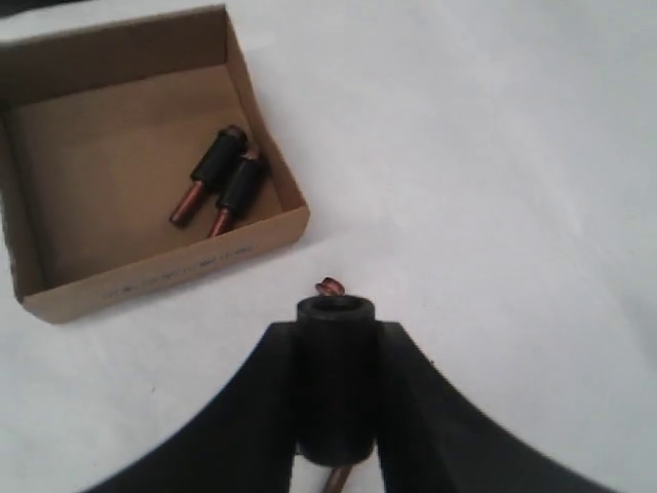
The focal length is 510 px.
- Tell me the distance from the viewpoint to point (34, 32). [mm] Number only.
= 340
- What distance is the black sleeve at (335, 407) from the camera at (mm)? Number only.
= 100
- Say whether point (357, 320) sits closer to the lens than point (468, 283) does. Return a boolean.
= True
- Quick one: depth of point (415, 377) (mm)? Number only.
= 89
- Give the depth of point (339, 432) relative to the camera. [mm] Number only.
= 101
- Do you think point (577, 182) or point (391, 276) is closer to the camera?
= point (391, 276)
